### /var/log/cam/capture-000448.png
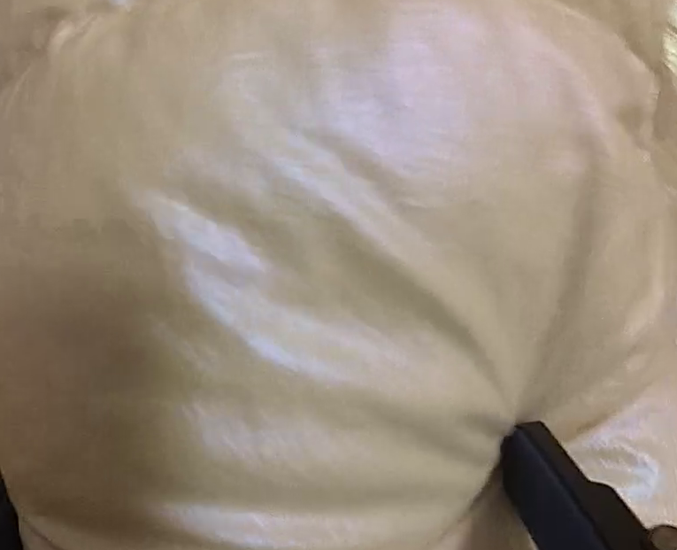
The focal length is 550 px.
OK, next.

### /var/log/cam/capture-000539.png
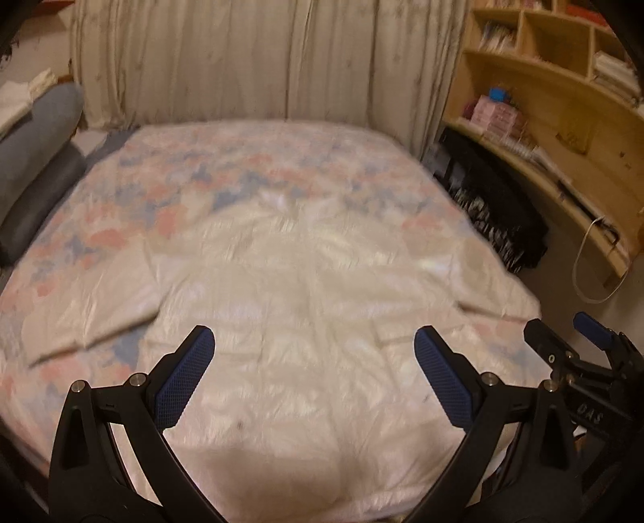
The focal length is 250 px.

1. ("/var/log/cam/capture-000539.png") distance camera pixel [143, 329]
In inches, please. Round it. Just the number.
13
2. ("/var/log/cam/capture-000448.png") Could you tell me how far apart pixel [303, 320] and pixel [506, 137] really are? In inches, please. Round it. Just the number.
2
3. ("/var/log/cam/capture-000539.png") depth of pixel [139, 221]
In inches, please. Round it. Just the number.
21
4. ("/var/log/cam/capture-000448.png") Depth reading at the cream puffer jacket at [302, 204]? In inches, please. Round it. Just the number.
3
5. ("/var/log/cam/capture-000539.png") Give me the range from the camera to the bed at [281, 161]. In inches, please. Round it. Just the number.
36
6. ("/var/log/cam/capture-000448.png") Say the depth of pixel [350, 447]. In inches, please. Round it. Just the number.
3
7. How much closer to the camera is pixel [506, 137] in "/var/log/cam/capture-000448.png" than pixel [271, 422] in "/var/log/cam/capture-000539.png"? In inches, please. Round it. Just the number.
8
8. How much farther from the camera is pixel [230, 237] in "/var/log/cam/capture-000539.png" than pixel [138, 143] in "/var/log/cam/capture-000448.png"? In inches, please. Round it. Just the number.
18
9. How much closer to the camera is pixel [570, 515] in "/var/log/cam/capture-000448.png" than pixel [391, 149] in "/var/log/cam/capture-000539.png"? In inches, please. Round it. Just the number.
47
